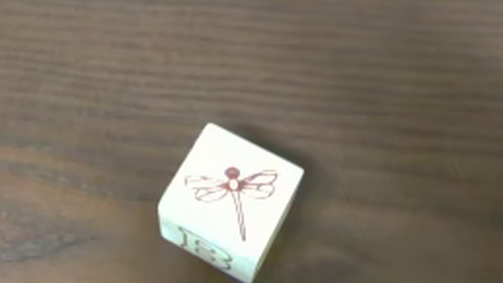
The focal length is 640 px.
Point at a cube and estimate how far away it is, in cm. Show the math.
Pixel: (231, 190)
Endpoints: (199, 255), (254, 145)
Apparent size = √((254 − 199)² + (255 − 145)²) = 123 px
Physical size ≈ 3.5 cm
Distance from the camera = focal length × physical size / apparent size = 640 × 3.5 / 123 = 18.2 cm
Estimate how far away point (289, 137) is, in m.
0.21
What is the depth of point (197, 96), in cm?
22.0
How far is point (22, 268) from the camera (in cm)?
18.9
